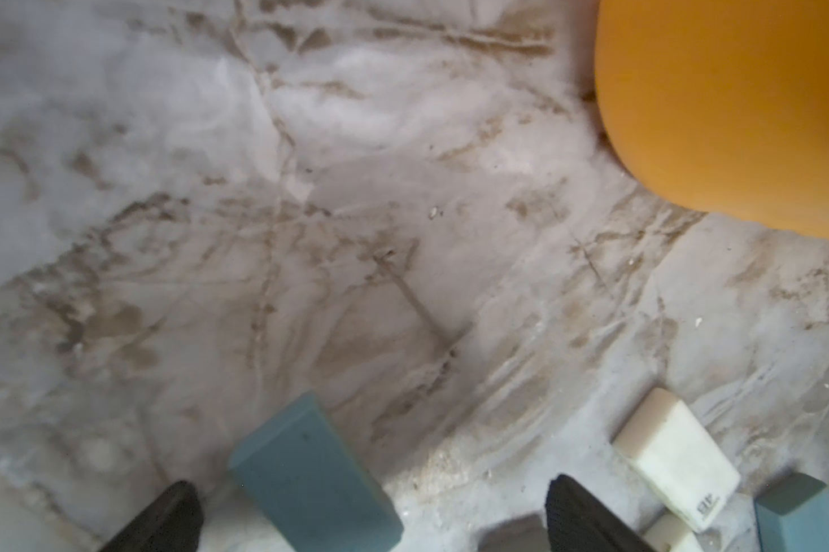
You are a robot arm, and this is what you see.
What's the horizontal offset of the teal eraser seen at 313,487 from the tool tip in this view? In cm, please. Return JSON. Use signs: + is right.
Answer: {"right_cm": -1.5}
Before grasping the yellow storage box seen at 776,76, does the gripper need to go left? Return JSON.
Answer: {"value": false}
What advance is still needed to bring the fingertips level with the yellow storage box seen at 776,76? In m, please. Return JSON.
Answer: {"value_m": 0.011}
